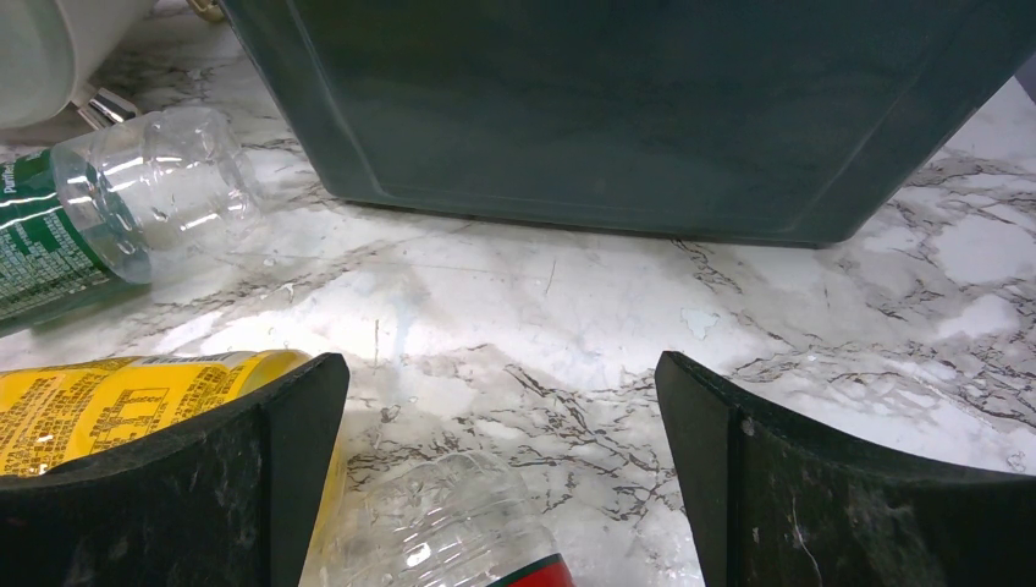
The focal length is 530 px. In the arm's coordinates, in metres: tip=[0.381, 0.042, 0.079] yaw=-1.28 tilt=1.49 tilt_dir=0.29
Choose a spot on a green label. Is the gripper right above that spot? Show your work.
Green label: pixel (55, 275)
Where the gripper would land: (508, 445)
Offset right in the image ≈ -0.176 m
Offset up in the image ≈ 0.056 m
Image right, in the arm's axes = (cos(yaw), sin(yaw)) = (cos(-1.28), sin(-1.28)) = (0.287, -0.958)
Image up, in the arm's axes = (-sin(yaw), cos(yaw)) = (0.958, 0.287)
Move = offset right * image right + offset up * image up = -0.176 * (0.287, -0.958) + 0.056 * (0.958, 0.287) = (0.003, 0.185) m
Goal = tip + move = (0.381, 0.042) + (0.003, 0.185) = (0.384, 0.227) m
Length of the move = sqrt(0.003^2 + 0.185^2) = 0.185 m
Lined up (within 0.02 m)? 0.185 >= 0.02, so no
